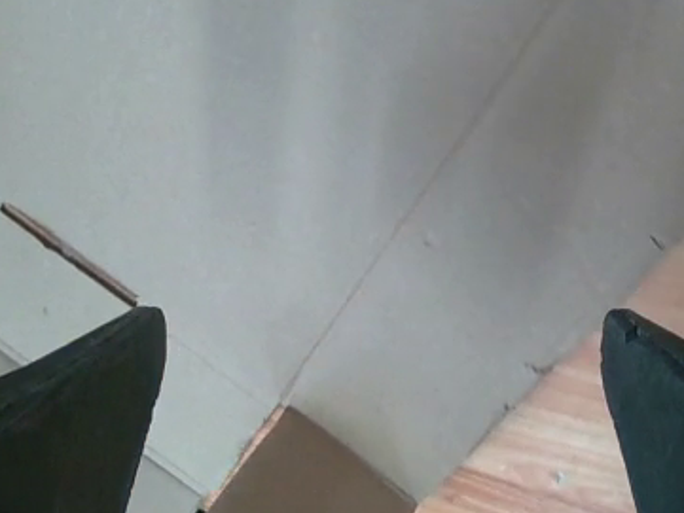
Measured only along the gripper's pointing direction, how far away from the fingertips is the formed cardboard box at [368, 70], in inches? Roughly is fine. 3 inches
